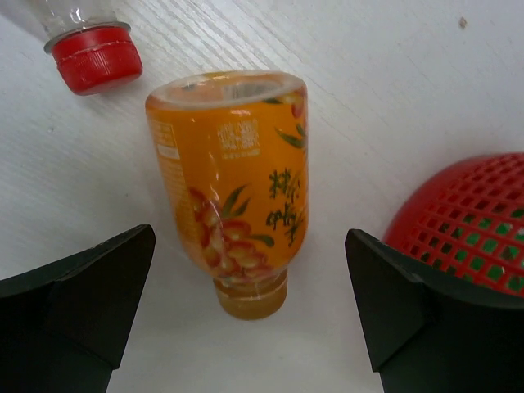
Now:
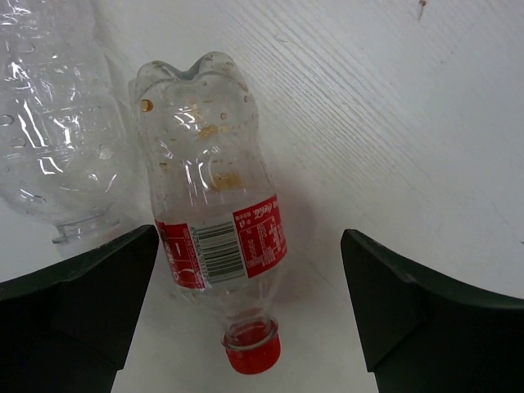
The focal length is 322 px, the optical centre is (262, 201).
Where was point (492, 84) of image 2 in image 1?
out of view
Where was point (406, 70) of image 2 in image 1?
out of view
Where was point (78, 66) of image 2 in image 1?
out of view
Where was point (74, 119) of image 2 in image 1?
out of view
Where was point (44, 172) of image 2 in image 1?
out of view
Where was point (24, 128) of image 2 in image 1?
out of view
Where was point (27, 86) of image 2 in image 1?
out of view
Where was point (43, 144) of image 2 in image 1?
out of view
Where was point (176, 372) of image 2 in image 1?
[20, 180]
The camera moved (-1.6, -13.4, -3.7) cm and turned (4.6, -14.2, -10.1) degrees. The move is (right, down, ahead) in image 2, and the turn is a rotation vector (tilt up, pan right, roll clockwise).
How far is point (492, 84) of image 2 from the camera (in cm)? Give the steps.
Match in image 1: out of view, so can't triangulate
Depth by eye: about 17.7 cm
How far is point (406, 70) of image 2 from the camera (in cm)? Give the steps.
Match in image 1: out of view, so can't triangulate
Depth by eye: about 17.8 cm
